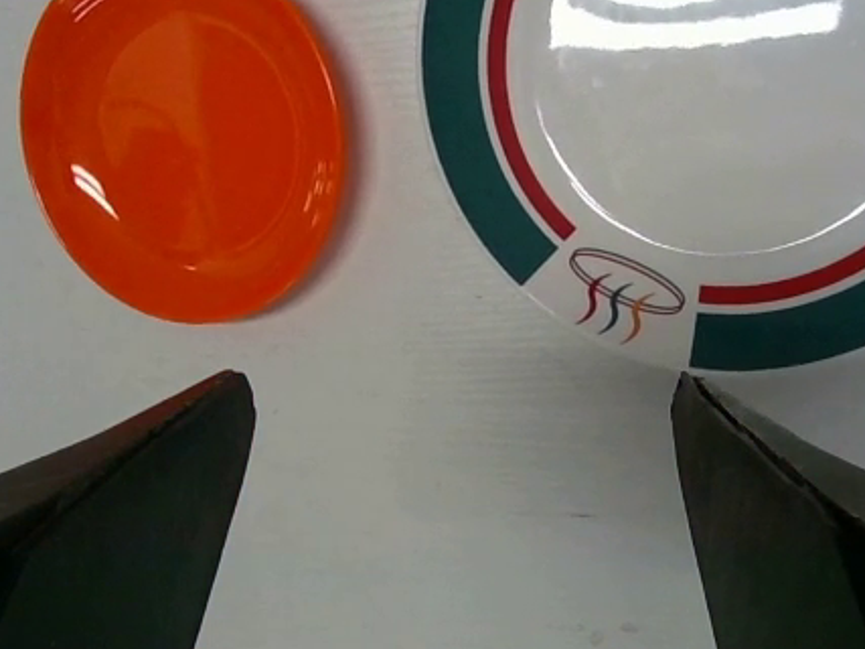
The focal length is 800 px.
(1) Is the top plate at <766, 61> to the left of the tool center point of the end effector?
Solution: nope
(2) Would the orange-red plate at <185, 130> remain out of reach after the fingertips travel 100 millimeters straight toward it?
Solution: yep
